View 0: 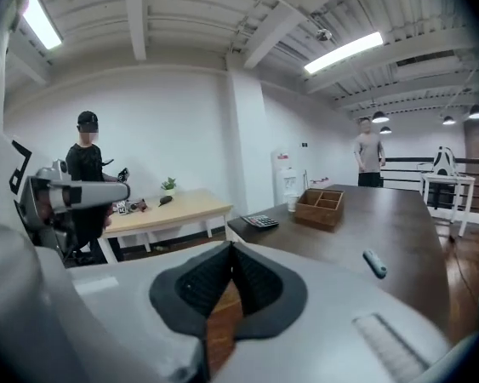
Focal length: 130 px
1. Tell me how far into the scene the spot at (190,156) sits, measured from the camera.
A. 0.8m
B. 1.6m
B
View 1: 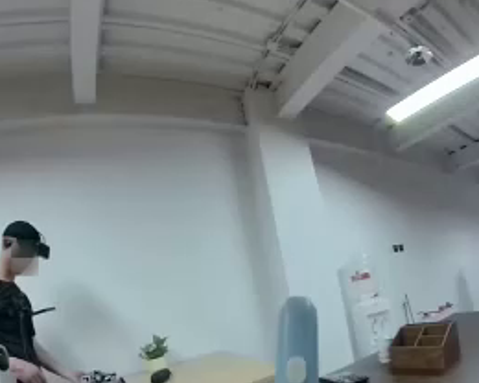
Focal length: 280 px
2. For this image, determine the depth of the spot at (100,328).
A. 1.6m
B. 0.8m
A
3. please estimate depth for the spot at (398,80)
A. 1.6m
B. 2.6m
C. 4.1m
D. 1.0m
B
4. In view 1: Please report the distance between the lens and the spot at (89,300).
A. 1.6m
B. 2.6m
A
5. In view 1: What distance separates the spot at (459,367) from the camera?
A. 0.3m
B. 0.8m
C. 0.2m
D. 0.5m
D
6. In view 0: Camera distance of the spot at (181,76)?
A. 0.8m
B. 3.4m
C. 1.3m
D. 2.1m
C
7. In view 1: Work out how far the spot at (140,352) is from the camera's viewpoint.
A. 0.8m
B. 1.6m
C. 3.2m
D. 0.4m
B
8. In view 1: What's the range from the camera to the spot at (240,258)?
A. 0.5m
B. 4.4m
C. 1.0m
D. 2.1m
D
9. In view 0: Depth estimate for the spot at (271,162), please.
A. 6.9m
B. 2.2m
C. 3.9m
B
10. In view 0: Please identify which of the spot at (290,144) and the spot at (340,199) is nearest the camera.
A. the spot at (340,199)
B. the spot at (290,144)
A
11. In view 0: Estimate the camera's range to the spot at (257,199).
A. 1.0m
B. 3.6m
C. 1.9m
C
